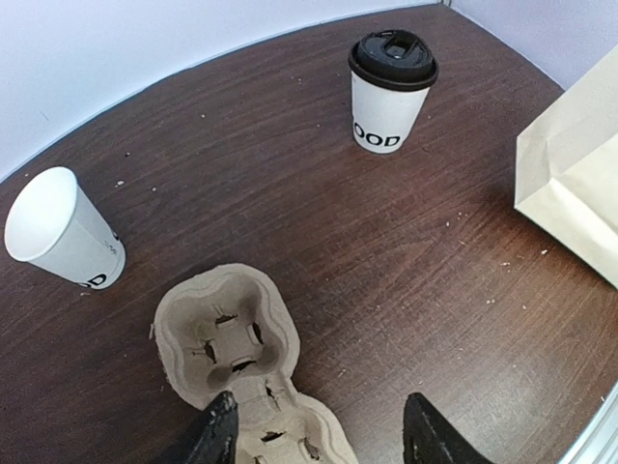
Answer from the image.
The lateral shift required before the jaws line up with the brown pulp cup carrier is 8 centimetres to the left.
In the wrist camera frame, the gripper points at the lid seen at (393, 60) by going up.
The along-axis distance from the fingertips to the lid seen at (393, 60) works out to 24 centimetres.
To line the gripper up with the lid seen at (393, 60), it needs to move 6 centimetres to the right.
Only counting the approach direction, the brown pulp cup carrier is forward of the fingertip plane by 15 centimetres.
